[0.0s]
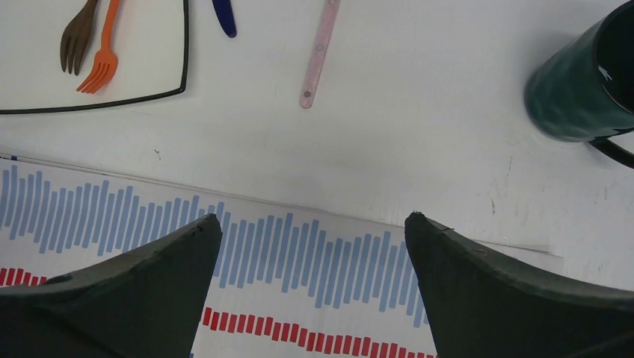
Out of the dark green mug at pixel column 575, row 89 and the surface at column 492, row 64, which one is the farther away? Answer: Probably the surface at column 492, row 64.
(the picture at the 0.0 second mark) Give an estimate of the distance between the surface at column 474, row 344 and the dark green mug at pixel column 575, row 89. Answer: Somewhere around 233 mm.
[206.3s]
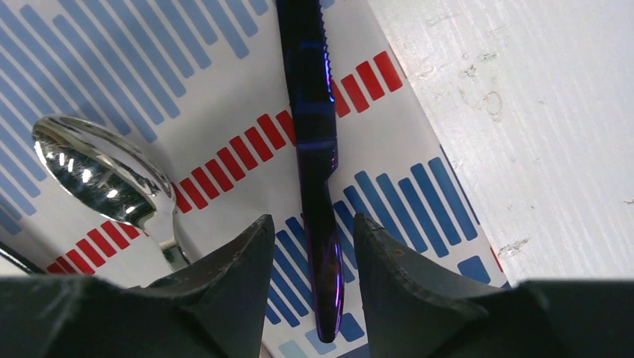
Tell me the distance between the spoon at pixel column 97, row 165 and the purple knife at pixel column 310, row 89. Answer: roughly 92 mm
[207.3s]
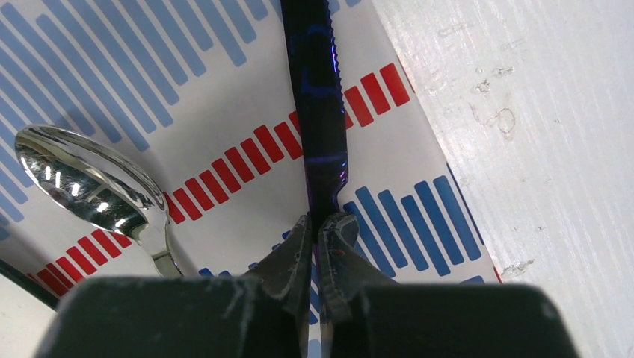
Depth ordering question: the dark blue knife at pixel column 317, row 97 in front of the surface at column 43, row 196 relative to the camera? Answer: Yes
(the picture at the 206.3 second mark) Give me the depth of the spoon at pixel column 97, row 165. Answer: Around 129 mm.
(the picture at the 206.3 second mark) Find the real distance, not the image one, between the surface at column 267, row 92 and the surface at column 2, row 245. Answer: The distance is about 139 mm.
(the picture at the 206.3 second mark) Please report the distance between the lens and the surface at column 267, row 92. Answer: Roughly 141 mm.
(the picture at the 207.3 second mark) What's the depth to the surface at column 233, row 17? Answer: It's about 122 mm away.
